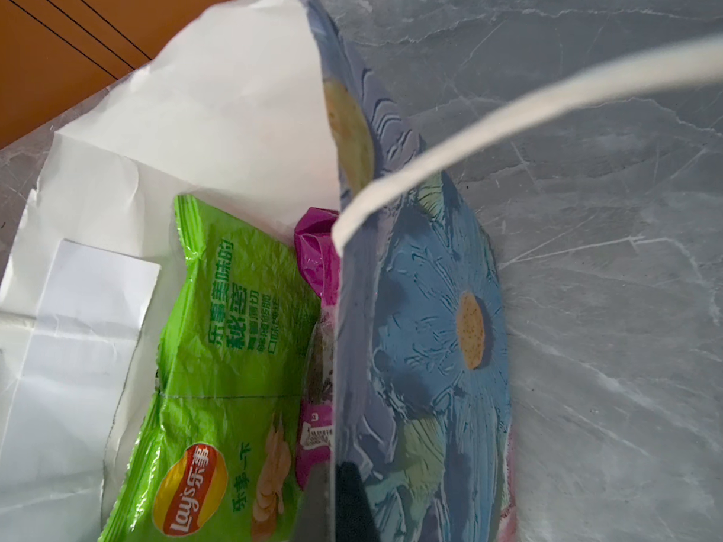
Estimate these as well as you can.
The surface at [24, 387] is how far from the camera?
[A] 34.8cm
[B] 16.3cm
[B]
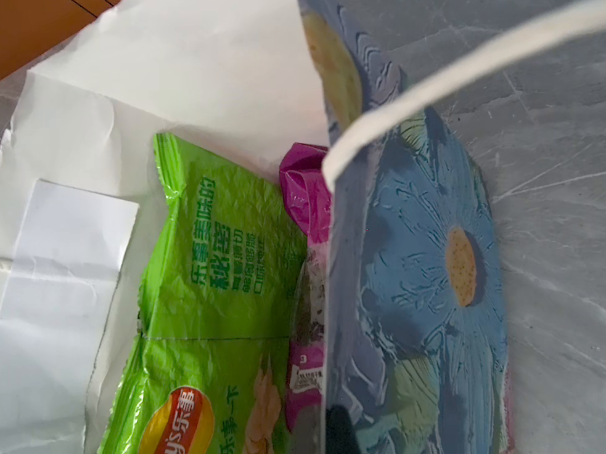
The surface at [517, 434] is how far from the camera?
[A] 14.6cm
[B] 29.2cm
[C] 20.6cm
[B]
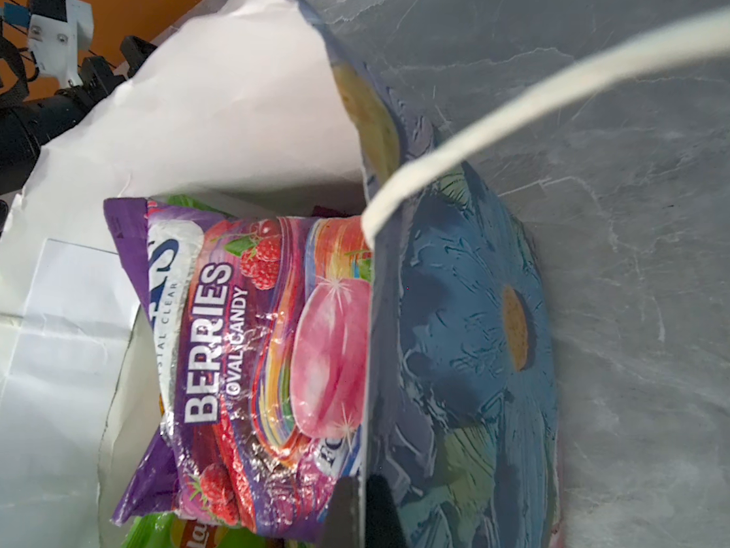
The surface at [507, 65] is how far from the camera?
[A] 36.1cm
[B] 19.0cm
[A]
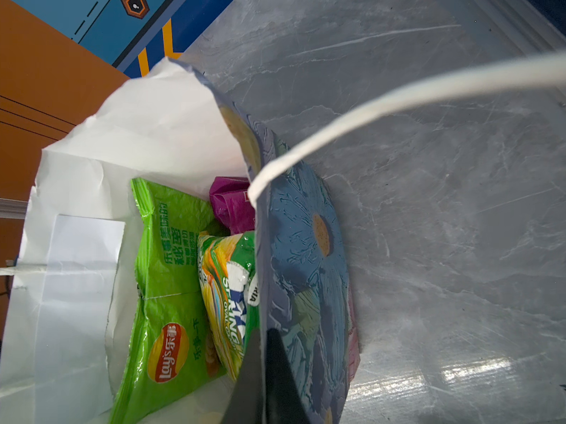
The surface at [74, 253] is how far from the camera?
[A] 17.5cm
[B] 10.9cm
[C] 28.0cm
[A]
